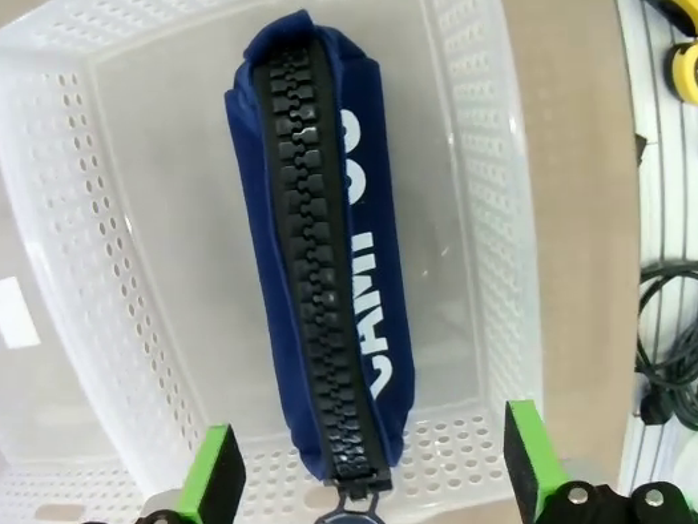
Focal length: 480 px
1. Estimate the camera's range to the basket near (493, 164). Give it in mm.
It's 200 mm away.
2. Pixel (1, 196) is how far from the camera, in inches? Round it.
10 in.
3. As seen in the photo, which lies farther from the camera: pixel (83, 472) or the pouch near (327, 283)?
Pixel (83, 472) is the more distant one.
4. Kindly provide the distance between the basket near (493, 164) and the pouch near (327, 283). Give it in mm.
I'd say 92 mm.
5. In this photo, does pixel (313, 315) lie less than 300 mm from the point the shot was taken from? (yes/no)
Yes.
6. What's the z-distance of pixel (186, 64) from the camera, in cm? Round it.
That's 23 cm.
